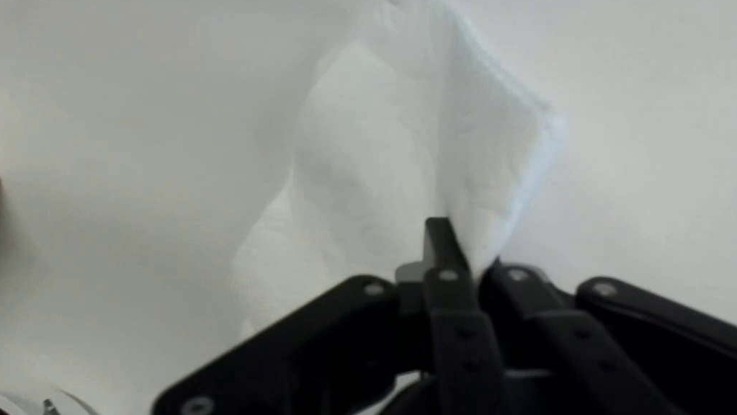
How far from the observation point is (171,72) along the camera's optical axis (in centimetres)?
28.0

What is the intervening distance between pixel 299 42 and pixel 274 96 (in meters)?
0.03

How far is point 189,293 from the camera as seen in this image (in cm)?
30.0

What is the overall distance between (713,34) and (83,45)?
31.0 centimetres

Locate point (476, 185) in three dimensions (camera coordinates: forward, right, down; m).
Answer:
(0.166, 0.034, -0.007)

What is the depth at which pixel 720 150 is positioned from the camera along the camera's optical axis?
20.9 cm

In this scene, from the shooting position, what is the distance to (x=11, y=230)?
33.7 cm

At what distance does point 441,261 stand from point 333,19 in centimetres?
15.5

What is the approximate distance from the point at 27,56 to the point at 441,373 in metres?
0.33

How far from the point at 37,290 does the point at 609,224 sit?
33.8 centimetres

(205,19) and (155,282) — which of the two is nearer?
(205,19)

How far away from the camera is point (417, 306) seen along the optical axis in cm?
12.4

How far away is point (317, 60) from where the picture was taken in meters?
0.26

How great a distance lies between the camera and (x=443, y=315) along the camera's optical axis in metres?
0.10

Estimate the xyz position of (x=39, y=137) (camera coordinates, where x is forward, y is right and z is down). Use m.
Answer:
(0.317, -0.201, -0.043)

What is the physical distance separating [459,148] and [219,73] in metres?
0.15

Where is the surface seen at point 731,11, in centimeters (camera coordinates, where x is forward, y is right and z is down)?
(20.2, 13.7, -7.4)

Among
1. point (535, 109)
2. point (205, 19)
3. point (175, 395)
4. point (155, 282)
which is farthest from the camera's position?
point (155, 282)

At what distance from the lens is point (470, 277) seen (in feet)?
0.42

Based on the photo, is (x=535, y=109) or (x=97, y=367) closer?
(x=535, y=109)

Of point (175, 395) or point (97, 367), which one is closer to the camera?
point (175, 395)

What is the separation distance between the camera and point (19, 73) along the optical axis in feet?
1.03

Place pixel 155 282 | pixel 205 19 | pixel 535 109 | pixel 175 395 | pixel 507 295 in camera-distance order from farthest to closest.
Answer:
pixel 155 282
pixel 205 19
pixel 535 109
pixel 507 295
pixel 175 395
